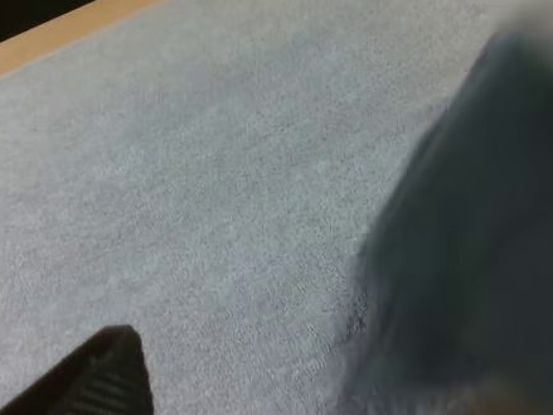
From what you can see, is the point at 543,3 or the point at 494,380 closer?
the point at 494,380

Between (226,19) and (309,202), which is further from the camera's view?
(226,19)

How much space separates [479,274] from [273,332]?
0.406ft

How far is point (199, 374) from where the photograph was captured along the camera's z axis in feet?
1.459

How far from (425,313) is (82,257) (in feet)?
0.732

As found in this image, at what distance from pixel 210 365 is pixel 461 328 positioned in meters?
0.144

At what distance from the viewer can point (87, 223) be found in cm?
52.5

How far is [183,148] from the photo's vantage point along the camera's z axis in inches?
21.66

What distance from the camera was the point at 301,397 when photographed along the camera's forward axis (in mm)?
424

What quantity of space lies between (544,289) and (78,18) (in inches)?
17.42

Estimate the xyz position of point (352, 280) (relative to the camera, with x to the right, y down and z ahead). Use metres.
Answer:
(0.045, 0.044, 0.461)

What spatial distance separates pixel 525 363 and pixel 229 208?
8.32 inches

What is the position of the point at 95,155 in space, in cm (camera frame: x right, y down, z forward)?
(-12.9, -3.7, 56.1)

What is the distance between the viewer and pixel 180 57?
60.7 centimetres

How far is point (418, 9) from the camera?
0.591 m

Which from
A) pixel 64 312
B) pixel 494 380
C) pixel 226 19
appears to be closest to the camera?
pixel 494 380

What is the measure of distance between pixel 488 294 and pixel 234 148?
20.7 cm

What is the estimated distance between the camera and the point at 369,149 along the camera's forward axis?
1.700 feet

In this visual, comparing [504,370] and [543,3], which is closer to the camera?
[504,370]

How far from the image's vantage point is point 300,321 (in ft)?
1.484

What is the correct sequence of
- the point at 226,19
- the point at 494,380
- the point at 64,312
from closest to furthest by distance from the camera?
the point at 494,380 → the point at 64,312 → the point at 226,19

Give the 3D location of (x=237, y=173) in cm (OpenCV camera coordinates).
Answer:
(-2.7, -2.3, 52.7)

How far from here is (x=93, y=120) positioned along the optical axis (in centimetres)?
58.3
